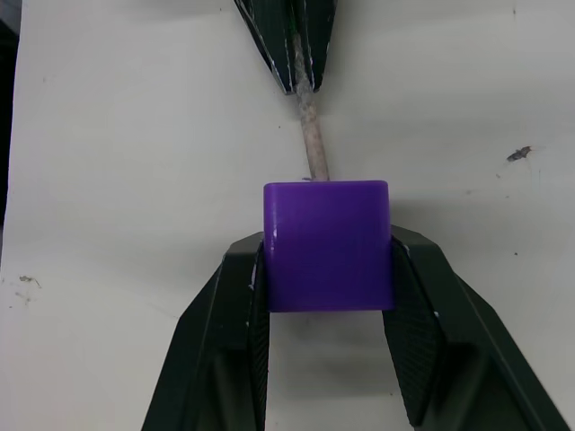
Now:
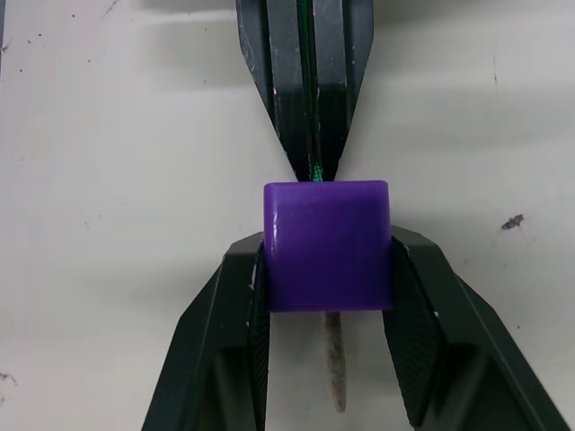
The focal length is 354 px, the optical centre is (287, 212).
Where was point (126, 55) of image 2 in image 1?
out of view
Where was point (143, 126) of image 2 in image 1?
[159, 50]
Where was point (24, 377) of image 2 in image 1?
[47, 280]
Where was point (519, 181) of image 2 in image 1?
[529, 113]
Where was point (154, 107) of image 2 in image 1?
[171, 32]
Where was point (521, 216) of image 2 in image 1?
[528, 148]
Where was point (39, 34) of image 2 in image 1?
out of view
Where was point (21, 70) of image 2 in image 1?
out of view
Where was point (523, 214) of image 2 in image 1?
[530, 145]
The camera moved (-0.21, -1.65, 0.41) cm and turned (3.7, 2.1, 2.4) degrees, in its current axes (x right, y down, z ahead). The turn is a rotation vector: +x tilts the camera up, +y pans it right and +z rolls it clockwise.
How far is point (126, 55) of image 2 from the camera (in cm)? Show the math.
In image 1: out of view, so can't triangulate
Depth: about 12.1 cm
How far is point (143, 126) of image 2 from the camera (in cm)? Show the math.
In image 1: (159, 50)
Lens distortion: small
Corrected for the turn = (159, 50) rotated by (-3.7, -2.1, -2.4) degrees = (142, 80)
Shift in y = 80 - 126 = -46 px
Pixels from centre = 80 - 212 = -132 px
Depth = (focal length * move down - pixels from centre * move ahead) / shift = (354 * (-1.65) - (-132) * 0.41) / (-46) = (-584.1 - (-54.12)) / (-46) = -529.98 / (-46) = 11.5 cm
